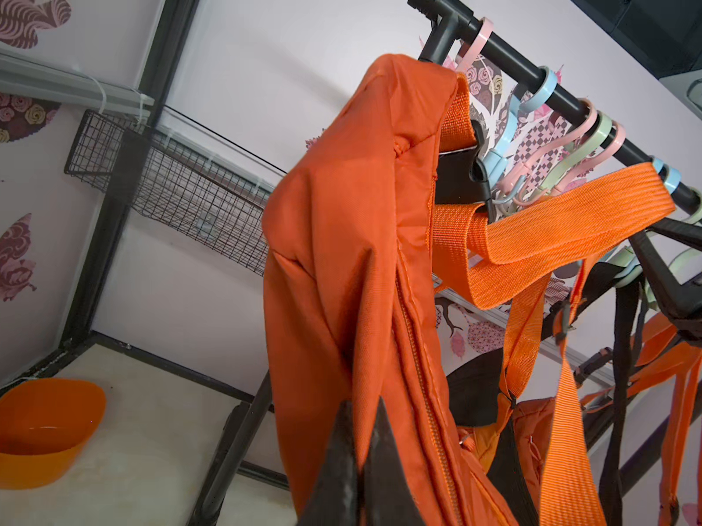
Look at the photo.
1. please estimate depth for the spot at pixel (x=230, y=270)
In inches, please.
Estimated at 24.4in.
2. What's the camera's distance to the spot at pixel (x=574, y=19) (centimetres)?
That's 50.0cm.
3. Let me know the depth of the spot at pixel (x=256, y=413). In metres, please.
The depth is 0.377m.
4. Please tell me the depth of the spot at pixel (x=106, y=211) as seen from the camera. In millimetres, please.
That's 527mm.
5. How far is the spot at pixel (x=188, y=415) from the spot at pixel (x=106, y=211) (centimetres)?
My estimate is 38.0cm.
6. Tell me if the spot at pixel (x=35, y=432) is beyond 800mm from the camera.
no
